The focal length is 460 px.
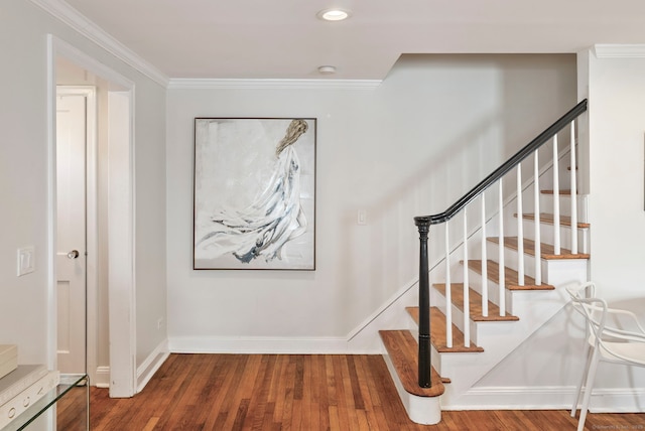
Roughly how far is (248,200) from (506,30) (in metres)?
2.23

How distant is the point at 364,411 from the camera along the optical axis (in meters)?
2.87

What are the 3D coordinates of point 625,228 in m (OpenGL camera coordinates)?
(1.89, -0.08, -2.87)

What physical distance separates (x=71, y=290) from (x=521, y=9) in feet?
10.9

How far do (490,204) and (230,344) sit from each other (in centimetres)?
247

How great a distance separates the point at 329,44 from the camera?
2.82 m

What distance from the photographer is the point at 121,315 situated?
121 inches

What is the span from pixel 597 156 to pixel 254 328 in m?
2.83

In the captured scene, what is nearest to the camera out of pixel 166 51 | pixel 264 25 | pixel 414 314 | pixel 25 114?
pixel 25 114

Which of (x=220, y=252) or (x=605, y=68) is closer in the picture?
(x=605, y=68)

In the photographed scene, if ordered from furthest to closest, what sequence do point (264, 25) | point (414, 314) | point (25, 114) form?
point (414, 314)
point (264, 25)
point (25, 114)

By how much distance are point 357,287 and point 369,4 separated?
2329mm

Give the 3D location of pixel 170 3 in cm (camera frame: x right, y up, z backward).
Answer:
(-72, 100, -217)

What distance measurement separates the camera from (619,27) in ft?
8.36

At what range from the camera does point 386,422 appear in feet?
8.97

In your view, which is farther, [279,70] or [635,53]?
[279,70]

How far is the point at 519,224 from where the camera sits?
2.81 m

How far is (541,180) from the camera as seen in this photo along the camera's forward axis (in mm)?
3814

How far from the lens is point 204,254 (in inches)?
150

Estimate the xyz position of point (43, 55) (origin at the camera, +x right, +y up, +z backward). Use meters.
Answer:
(-1.25, 0.72, -2.06)

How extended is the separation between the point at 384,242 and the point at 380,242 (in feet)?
0.11

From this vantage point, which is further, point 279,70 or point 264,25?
point 279,70

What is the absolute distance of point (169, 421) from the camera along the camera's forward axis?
2742 mm
